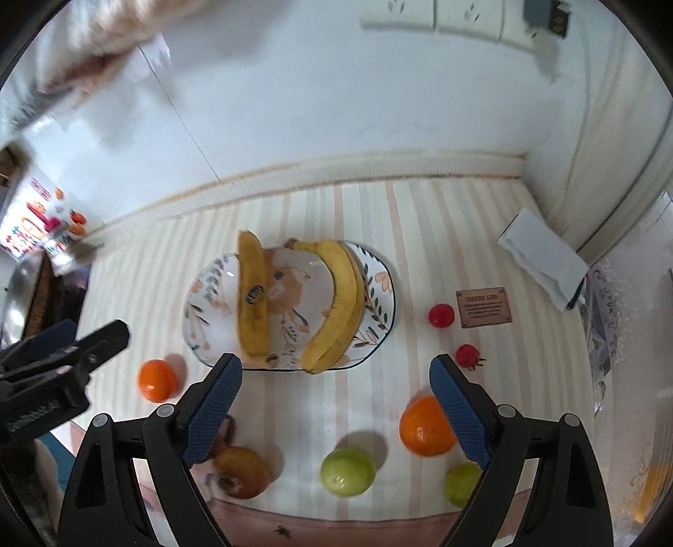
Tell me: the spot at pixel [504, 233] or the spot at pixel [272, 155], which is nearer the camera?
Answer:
the spot at pixel [504, 233]
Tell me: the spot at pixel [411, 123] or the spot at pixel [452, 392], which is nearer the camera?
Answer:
the spot at pixel [452, 392]
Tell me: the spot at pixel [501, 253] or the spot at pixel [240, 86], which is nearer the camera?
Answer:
the spot at pixel [240, 86]
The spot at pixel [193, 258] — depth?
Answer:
around 38.7 cm
